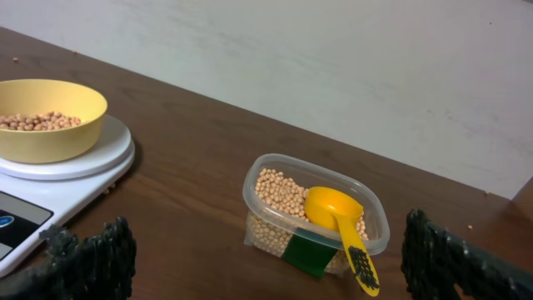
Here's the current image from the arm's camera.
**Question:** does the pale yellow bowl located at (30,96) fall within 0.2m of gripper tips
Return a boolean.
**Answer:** False

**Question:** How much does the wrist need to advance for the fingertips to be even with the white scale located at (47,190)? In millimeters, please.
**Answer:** 149mm along the approach axis.

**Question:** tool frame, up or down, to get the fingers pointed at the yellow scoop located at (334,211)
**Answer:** Go down.

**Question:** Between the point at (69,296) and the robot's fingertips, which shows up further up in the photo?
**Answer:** The robot's fingertips are further up in the photo.

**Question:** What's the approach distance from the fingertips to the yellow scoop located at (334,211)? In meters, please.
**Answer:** Approximately 0.166m.

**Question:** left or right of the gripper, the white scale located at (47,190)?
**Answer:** Left for the white scale located at (47,190).

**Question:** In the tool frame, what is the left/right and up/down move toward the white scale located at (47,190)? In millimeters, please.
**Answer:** Shift 215mm left and 76mm down.

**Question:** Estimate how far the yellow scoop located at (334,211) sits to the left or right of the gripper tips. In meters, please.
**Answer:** 0.075m right.

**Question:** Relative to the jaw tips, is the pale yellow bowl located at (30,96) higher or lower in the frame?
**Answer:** The pale yellow bowl located at (30,96) is higher in the frame.

